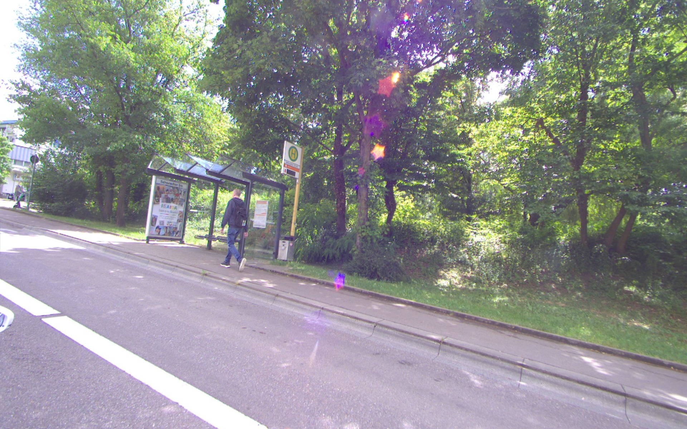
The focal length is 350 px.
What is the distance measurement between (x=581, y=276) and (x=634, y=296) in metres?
1.51

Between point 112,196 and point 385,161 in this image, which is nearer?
point 385,161

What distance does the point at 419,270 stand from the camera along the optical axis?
12019 mm

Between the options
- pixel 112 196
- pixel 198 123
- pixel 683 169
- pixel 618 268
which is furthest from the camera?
pixel 198 123

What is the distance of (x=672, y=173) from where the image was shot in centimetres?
1041

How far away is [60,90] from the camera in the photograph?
1653 centimetres

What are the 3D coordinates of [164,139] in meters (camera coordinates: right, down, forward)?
(-8.24, -3.73, 16.12)

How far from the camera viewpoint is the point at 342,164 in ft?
46.9

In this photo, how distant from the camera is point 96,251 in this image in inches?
374

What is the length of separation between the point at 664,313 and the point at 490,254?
4799 mm

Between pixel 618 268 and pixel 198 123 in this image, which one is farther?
pixel 198 123

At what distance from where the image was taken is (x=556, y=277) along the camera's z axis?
1070 centimetres

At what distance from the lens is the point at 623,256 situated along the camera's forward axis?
37.3 ft

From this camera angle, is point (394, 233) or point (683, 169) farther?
point (394, 233)

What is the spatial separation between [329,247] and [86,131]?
36.9 ft

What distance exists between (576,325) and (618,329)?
1086mm

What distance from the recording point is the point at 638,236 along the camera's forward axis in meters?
12.1

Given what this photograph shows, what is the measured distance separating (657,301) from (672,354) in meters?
4.74

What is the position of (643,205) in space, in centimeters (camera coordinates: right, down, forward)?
(821, -49, 972)

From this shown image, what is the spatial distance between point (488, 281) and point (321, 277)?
18.2 ft

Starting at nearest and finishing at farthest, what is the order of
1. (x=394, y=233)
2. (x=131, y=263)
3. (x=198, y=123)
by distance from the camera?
(x=131, y=263) < (x=394, y=233) < (x=198, y=123)

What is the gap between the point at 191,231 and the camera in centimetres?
1809

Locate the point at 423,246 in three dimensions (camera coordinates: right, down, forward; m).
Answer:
(3.06, 0.83, 13.76)
